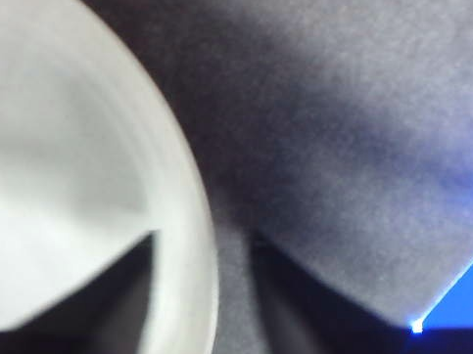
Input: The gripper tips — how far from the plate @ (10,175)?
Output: 64 millimetres
